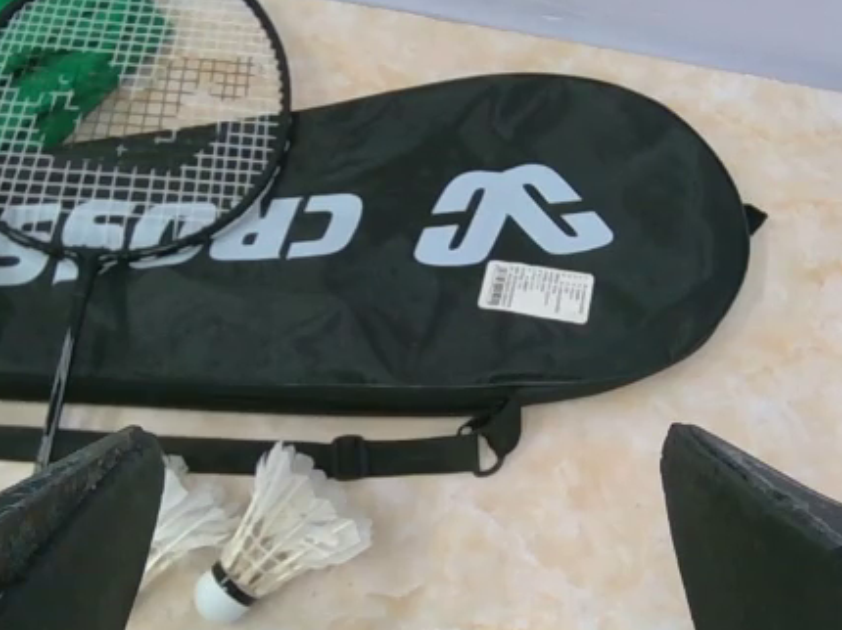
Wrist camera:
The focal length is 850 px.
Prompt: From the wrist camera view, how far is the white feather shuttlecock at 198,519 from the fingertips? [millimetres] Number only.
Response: 265

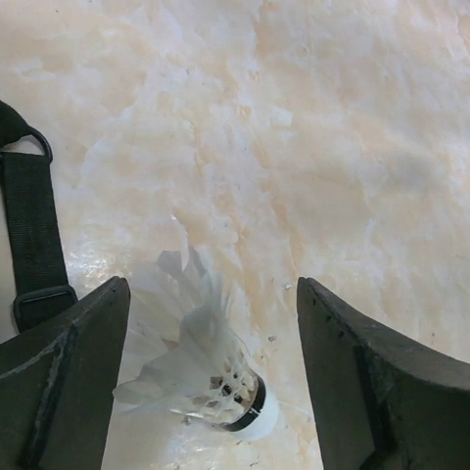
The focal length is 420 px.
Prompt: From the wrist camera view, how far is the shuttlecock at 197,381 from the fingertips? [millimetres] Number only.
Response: 42

